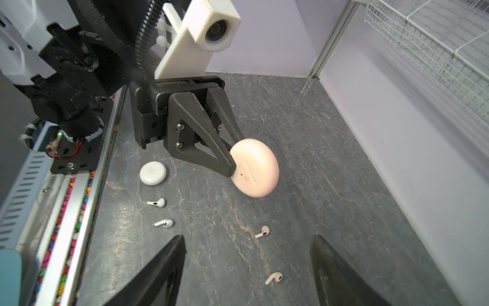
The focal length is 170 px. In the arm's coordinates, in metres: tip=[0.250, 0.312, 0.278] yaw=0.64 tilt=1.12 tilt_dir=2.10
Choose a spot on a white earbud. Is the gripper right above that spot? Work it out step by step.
White earbud: at (265, 230)
Where the gripper would land: (213, 274)
Gap right in the picture ≈ 0.098 m
Gap up in the picture ≈ 0.072 m
Picture right, in the arm's axes = (cos(yaw), sin(yaw)) = (cos(0.64), sin(0.64)) = (0.802, 0.597)
Picture up, in the arm's axes = (-sin(yaw), cos(yaw)) = (-0.597, 0.802)
Move = gap right * picture right + gap up * picture up = 0.098 * (0.802, 0.597) + 0.072 * (-0.597, 0.802) = (0.036, 0.116) m
Target = tip + move = (0.250, 0.312) + (0.036, 0.116) = (0.286, 0.428) m
Distance to move = sqrt(0.036^2 + 0.116^2) = 0.121 m
Lined up (within 0.02 m)? 0.121 >= 0.02, so no
